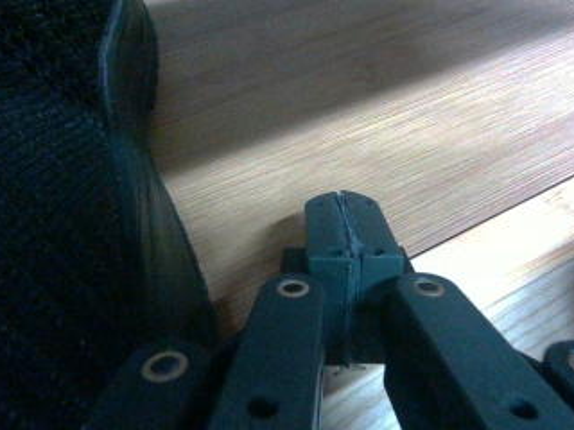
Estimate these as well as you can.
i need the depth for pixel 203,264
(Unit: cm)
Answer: That's 11.5 centimetres.
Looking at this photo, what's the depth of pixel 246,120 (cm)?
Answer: Roughly 14.1 centimetres.
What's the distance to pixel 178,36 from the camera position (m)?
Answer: Depth: 0.165 metres.
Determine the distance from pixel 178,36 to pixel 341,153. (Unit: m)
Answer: 0.090 metres
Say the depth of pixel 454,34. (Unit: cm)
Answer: It's 15.9 centimetres away.
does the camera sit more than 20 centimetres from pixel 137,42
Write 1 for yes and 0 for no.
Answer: 0
